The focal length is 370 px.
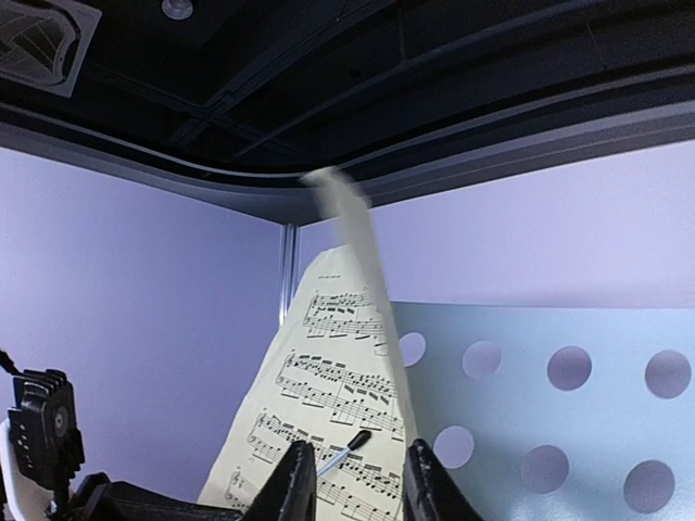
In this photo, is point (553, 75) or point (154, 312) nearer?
point (154, 312)

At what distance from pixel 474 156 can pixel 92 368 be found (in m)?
2.60

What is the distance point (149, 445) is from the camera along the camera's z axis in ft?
1.74

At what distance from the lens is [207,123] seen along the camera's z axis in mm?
2605

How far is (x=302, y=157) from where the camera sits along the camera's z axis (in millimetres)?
3127

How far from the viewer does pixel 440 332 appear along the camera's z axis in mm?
195

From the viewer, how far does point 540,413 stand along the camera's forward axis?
0.13 metres

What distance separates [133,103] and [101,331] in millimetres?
2420

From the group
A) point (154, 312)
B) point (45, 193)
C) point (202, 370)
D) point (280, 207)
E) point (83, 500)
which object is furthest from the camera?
point (280, 207)

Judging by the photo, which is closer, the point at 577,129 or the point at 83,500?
the point at 83,500

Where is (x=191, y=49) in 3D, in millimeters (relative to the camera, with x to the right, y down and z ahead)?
(-1219, -1579, 2299)

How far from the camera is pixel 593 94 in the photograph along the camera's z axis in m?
1.71

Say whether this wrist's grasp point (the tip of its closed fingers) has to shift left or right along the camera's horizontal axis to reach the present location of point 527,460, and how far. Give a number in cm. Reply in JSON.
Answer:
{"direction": "right", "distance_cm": 7.0}

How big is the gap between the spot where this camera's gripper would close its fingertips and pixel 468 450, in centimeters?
8.0

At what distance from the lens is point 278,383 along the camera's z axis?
242mm

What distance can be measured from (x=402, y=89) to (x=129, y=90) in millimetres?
1976

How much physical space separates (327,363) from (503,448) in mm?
121

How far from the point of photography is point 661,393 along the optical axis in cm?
9.9

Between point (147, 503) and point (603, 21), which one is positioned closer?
point (147, 503)

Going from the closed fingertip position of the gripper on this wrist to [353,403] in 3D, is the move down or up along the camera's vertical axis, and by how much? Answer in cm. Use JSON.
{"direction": "down", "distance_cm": 2.5}

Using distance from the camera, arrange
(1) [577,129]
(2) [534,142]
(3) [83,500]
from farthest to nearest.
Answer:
(2) [534,142] > (1) [577,129] > (3) [83,500]

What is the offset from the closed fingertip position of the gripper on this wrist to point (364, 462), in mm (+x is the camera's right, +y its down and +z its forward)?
(4, 48, 72)

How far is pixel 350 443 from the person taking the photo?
0.575 feet

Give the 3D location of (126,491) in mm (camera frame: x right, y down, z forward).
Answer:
(-123, 126, 145)

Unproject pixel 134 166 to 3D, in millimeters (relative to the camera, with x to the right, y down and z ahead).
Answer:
(-1663, -695, 2408)

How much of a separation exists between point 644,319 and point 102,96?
288.7 centimetres

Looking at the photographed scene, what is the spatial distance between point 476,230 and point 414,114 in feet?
7.08
